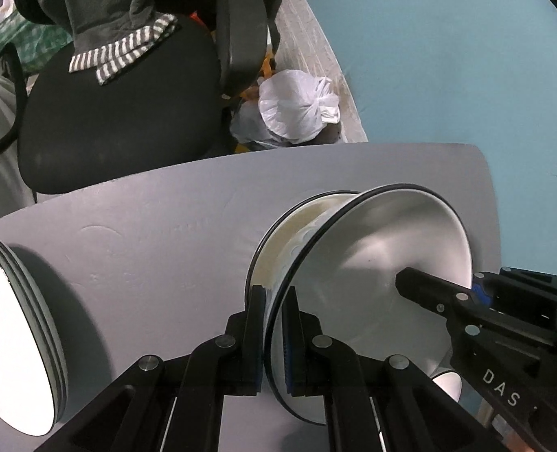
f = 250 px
Going straight from the surface at (135,139) to the surface at (97,270) covers 29 cm.
From the surface at (390,201) to the surface at (173,46) it is 49 cm.
The camera sees the surface at (399,94) at a depth of 37 cm.
The surface at (209,412) sits 5 cm from the camera.
From the lens, the surface at (135,139) is about 34 cm away.
